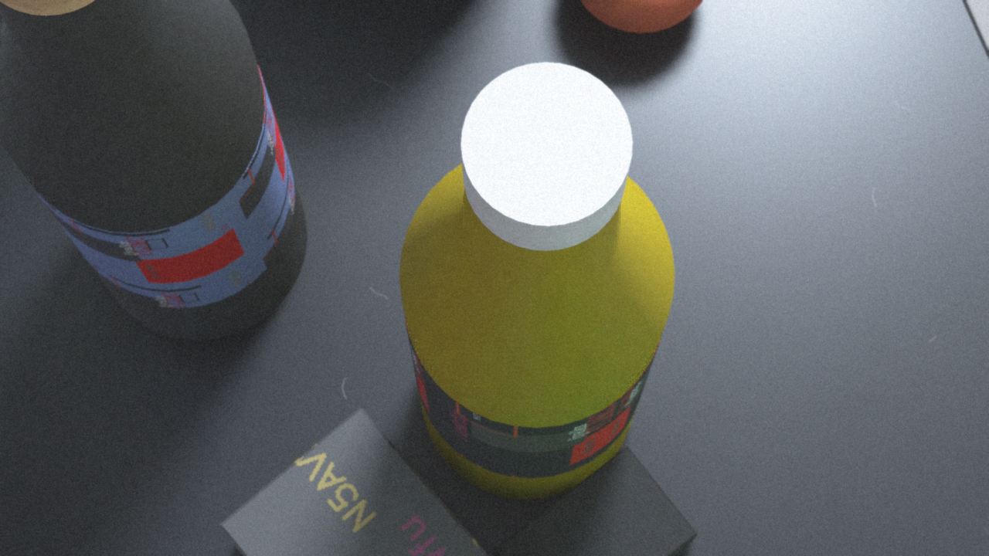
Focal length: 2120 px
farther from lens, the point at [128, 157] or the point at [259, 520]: The point at [259, 520].
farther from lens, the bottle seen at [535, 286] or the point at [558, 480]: The point at [558, 480].
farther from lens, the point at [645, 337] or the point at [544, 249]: The point at [645, 337].
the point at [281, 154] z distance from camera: 0.535 metres.
